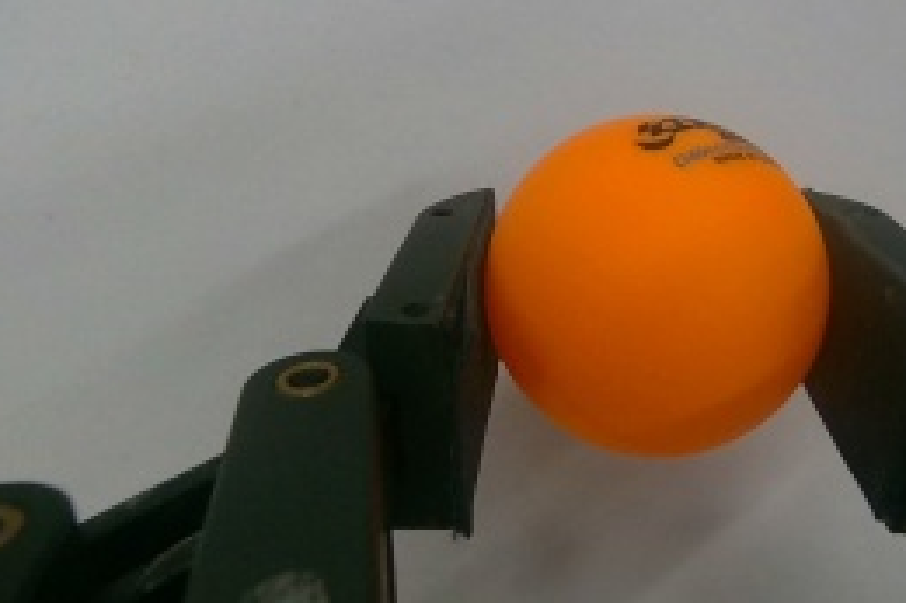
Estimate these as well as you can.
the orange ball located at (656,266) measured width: 3 centimetres
